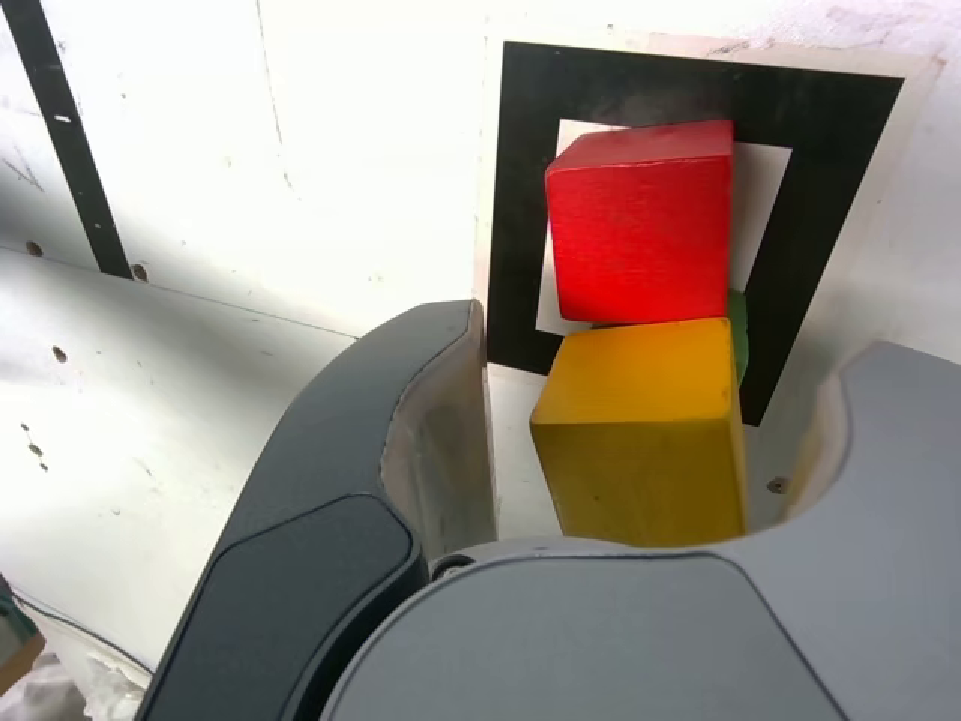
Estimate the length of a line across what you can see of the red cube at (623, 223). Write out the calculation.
True span ≈ 4.0 cm
Edge pixels: (548, 223), (730, 223)
Apparent span = 730 - 548 = 182 px
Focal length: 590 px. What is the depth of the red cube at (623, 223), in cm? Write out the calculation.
Depth = focal length × true span / apparent span = 590 × 4.0 / 182 = 13.0 cm
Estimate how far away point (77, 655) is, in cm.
60.9
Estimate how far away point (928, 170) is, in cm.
14.2
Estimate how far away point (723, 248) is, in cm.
12.8
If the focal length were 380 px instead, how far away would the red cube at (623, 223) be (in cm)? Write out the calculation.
Depth = focal length × true span / apparent span = 380 × 4.0 / 182 = 8.4 cm
